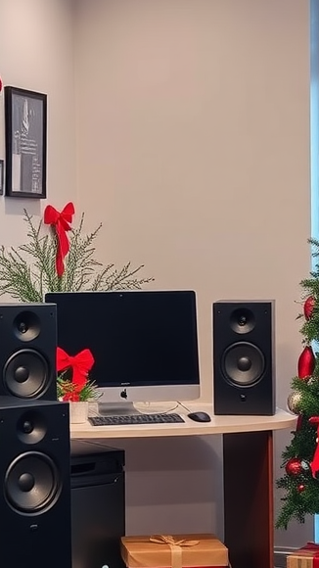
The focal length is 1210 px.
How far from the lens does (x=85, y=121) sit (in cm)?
528

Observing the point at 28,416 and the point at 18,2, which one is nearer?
the point at 28,416

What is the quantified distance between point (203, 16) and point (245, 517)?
2.07 meters

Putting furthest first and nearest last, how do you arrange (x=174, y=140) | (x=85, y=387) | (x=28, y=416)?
(x=174, y=140)
(x=85, y=387)
(x=28, y=416)

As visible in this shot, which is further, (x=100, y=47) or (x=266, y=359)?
(x=100, y=47)

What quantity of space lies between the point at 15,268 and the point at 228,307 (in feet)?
2.77

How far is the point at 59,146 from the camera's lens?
5.13 m

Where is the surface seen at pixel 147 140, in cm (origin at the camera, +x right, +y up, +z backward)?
(-5, 61, -518)

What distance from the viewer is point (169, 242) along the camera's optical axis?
5146 mm

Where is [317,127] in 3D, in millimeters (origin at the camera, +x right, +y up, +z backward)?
(652, 644, -5053)

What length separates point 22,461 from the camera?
343 cm

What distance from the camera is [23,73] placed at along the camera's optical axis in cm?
482

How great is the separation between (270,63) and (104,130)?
775 mm

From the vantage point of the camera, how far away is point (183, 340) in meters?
4.62

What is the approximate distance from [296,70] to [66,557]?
2.36 m

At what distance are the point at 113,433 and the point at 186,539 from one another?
0.63m

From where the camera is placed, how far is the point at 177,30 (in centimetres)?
513

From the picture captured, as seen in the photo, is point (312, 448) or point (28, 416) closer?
point (28, 416)

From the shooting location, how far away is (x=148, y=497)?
16.8 feet

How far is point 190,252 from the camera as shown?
16.8 feet

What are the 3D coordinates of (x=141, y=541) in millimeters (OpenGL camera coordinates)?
(-67, -955, -4477)

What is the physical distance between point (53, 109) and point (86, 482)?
1611 millimetres

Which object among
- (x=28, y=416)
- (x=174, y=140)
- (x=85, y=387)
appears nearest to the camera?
(x=28, y=416)
